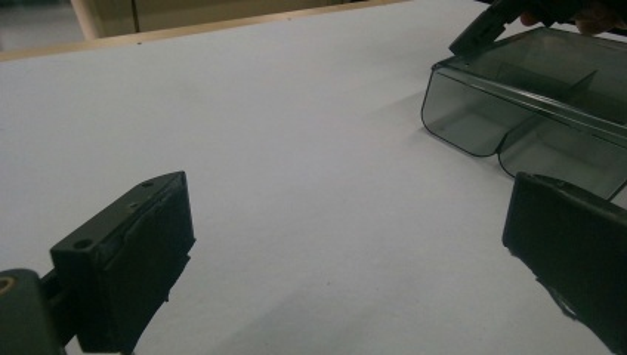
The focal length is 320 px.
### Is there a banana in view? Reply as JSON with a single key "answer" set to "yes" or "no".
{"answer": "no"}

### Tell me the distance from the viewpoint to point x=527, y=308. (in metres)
0.136

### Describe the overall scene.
A camera looks across a mostly bare white surface between two dark gripper fingers. A see-through grey plastic container with compartments sits at the upper right, with a dark object reaching over it. The lighting is dim, and a pale wooden edge runs along the far side of the surface.

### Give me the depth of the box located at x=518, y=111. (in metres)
0.185

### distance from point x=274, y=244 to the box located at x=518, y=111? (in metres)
0.158

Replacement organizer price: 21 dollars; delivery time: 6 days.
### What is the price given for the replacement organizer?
The replacement organizer is priced at 21 dollars.

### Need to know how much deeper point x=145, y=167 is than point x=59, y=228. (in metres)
0.038

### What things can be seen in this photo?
There is a clear grey plastic container with compartments, a white tabletop with a wooden edge, dark gripper fingers, and another dark object at the top right.

